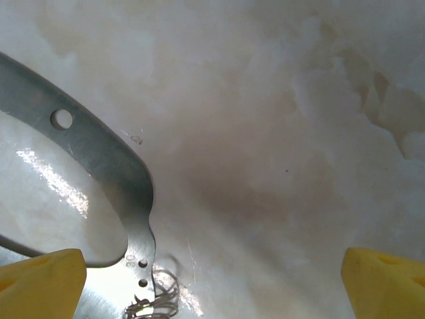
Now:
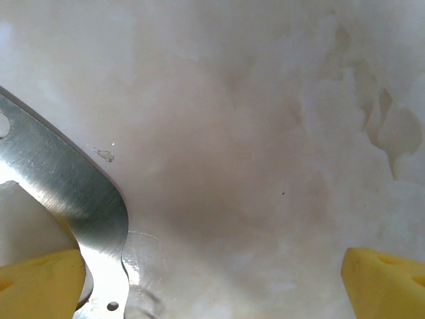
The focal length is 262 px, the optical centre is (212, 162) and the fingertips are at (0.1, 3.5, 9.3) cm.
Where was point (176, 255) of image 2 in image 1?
[195, 223]
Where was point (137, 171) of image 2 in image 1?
[159, 151]
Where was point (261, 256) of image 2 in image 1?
[271, 228]
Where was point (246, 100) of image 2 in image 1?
[244, 91]
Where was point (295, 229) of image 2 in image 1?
[302, 205]
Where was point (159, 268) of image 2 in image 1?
[181, 234]
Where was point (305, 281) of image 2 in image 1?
[318, 256]
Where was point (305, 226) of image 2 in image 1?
[312, 203]
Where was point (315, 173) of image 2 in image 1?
[317, 152]
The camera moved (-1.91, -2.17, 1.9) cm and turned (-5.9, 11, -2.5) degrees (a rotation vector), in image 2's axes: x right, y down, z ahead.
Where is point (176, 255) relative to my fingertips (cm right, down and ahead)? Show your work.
Same point in image 1: (195, 223)
Lens distortion: small
Corrected for the turn = (195, 223) rotated by (5.9, -11, 2.5) degrees = (142, 195)
Shift in y = 195 - 255 = -60 px
Pixels from centre = 195 - 162 = 33 px
Depth = (focal length * move down - pixels from centre * move ahead) / shift = (262 * (-2.17) - 33 * 1.9) / (-60) = (-568.54 - 62.7) / (-60) = -631.24 / (-60) = 10.5 cm
Right of the camera = (x - centre x) * depth / focal length = (176 - 212) * 10.5 / 262 = -1.4 cm
Down from the camera = (y - centre y) * depth / focal length = (255 - 162) * 10.5 / 262 = 3.7 cm
From the fingertips = (right, down, depth) - fingertips = (-1.4, 3.7, 10.5) - (0.1, 3.5, 9.3) = (-1.5, 0.2, 1.2) cm
Between the fingers? maybe
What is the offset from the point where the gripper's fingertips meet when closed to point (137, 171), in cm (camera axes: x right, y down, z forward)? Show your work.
Same point in image 1: (159, 151)
Lens distortion: small
Corrected for the turn = (159, 151) rotated by (5.9, -11, 2.5) degrees = (104, 119)
Shift in y = 119 - 171 = -52 px
Pixels from centre = 119 - 162 = -43 px
Depth = (focal length * move down - pixels from centre * move ahead) / shift = (262 * (-2.17) - (-43) * 1.9) / (-52) = (-568.54 - (-81.7)) / (-52) = -486.84 / (-52) = 9.4 cm
Right of the camera = (x - centre x) * depth / focal length = (137 - 212) * 9.4 / 262 = -2.7 cm
Down from the camera = (y - centre y) * depth / focal length = (171 - 162) * 9.4 / 262 = 0.3 cm
From the fingertips = (right, down, depth) - fingertips = (-2.7, 0.3, 9.4) - (0.1, 3.5, 9.3) = (-2.8, -3.2, 0.1) cm
Between the fingers? no
